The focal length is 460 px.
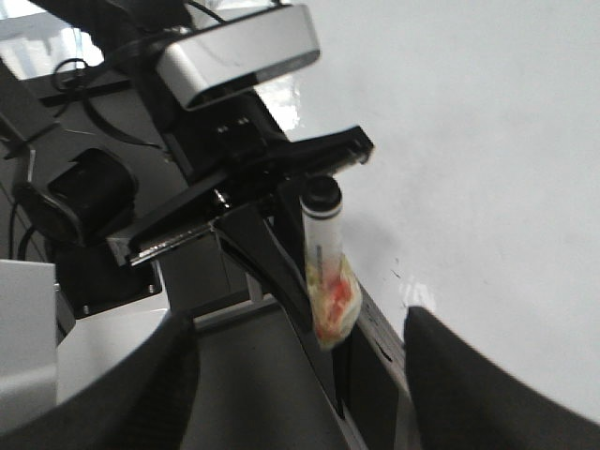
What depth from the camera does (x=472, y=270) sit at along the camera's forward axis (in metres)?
0.303

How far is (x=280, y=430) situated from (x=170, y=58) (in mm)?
918

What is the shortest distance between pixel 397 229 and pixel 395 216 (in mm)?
12

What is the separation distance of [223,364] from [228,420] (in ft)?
0.446

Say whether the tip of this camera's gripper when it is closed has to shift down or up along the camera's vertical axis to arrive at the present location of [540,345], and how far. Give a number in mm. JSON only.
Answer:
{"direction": "down", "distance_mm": 41}

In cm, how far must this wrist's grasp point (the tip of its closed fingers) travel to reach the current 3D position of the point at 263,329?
107.4

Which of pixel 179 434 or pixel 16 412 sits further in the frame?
pixel 16 412

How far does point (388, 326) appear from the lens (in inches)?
12.61

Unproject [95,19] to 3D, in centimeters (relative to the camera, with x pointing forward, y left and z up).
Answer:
(27.9, 12.6, 11.8)

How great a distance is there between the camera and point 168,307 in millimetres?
486

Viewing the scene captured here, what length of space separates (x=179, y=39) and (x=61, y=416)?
152 mm

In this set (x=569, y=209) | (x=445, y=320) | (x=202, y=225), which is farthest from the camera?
(x=445, y=320)

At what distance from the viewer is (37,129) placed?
1.373 feet

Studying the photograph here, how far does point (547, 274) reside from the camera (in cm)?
27.3

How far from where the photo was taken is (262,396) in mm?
1041

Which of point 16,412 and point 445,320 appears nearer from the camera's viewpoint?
point 16,412

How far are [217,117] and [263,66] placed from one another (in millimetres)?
56

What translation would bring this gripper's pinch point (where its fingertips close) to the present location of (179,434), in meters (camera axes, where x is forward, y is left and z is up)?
(-0.022, 0.026, -0.013)

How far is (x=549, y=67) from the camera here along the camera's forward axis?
1.061ft

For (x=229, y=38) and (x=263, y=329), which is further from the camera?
(x=263, y=329)

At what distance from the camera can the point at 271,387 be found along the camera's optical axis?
41.11 inches

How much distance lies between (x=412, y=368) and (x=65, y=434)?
7.3cm

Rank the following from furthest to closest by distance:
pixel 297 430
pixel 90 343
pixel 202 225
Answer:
pixel 297 430 → pixel 90 343 → pixel 202 225

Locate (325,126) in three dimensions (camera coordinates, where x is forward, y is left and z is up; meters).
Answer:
(0.475, -0.023, 0.092)

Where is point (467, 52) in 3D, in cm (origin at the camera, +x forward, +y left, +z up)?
(38.2, -13.5, 13.5)

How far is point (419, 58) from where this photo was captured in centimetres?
42.0

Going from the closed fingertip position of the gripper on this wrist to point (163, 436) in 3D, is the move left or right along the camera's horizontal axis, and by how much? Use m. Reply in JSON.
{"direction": "left", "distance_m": 0.027}
